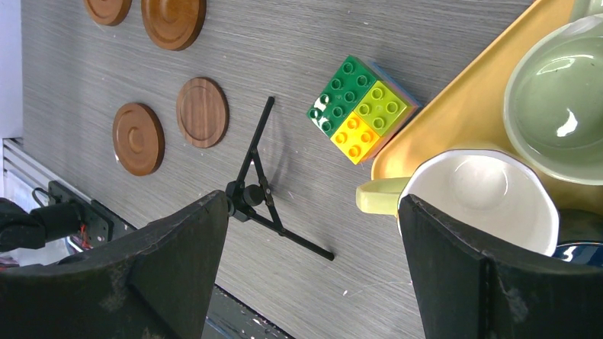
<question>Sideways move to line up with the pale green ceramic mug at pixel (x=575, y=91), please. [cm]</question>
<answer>right: 19.1 cm</answer>
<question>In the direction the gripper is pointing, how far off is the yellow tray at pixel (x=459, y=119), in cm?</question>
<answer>12.5 cm</answer>
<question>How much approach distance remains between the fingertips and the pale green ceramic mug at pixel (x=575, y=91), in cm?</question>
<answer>10.8 cm</answer>
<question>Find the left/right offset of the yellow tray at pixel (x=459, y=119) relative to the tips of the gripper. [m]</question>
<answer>right: 0.124 m</answer>
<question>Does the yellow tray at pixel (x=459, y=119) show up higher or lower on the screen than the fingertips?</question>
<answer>higher</answer>
